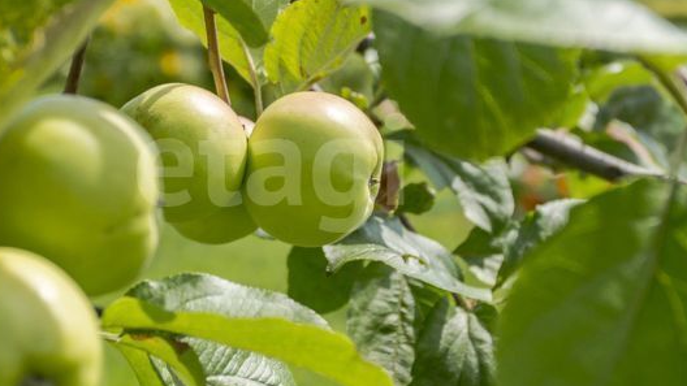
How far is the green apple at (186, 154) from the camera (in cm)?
59.3
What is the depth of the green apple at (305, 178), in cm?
60.8
